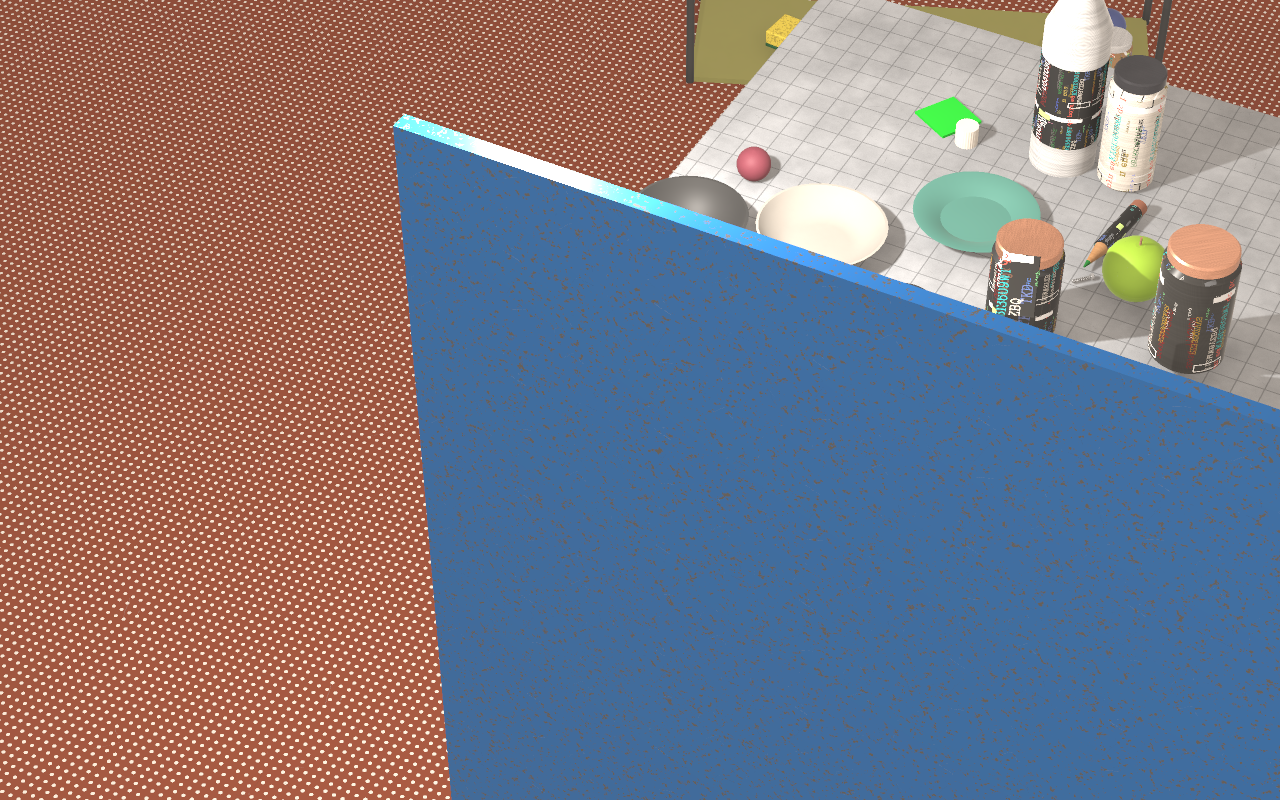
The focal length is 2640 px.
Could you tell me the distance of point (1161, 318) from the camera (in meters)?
2.765

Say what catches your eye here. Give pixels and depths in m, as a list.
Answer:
- bowl [825,221]: 2.976 m
- jar [1195,299]: 2.718 m

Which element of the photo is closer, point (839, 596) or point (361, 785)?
point (839, 596)

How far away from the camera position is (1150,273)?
9.296 ft

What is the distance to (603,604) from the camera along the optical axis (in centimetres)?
272.0

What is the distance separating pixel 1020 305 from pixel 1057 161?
1.531ft

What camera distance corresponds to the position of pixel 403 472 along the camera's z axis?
396.3cm

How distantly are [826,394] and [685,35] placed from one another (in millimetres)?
2491

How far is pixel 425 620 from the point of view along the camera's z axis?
12.299ft

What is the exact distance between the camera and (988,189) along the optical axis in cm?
300.7

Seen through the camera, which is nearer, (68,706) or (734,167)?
(734,167)

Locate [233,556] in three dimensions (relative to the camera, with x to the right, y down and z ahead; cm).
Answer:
(-59.1, 22.7, 384.0)

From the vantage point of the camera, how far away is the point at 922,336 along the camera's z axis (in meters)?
2.258

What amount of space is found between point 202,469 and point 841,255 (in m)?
1.386

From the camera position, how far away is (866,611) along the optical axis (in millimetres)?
2523

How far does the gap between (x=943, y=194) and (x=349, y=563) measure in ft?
4.010

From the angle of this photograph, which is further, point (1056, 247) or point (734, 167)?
point (734, 167)

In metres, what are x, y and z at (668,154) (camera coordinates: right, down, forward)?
(0.049, -0.419, 4.515)
